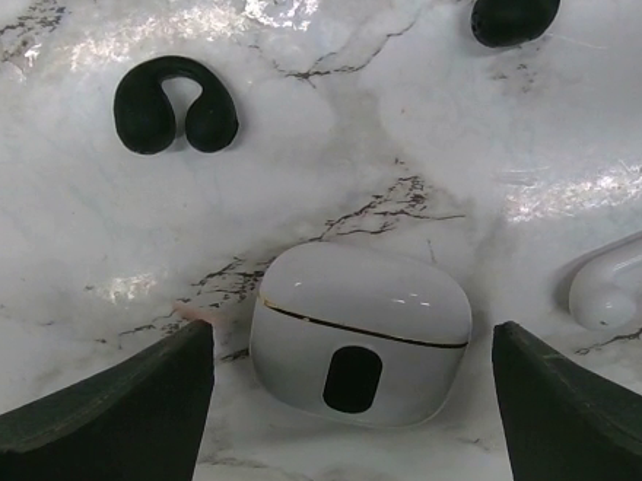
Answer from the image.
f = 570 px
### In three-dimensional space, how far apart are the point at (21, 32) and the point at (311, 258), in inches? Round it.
3

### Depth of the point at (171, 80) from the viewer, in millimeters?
141

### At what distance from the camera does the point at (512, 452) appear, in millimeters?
124

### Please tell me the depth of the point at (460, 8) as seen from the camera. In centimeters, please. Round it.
13

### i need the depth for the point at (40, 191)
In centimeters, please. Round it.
15

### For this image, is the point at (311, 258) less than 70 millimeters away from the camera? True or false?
False

